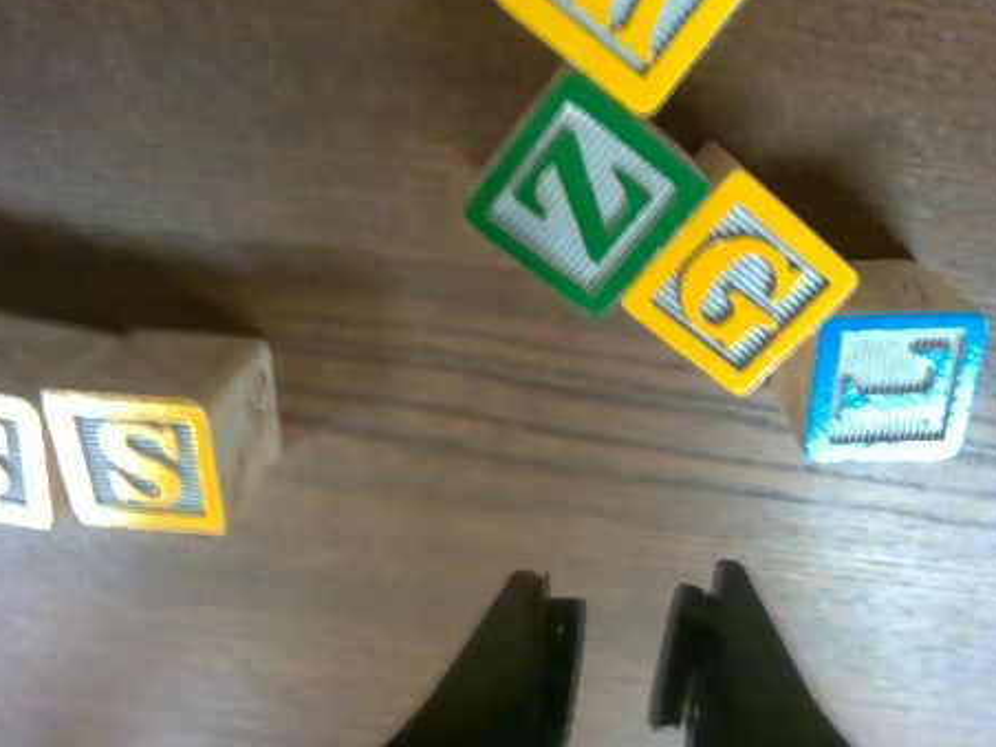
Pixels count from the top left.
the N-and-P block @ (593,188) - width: 3.0 cm.
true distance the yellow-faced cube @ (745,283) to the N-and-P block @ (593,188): 3.1 cm.
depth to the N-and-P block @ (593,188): 11.5 cm.
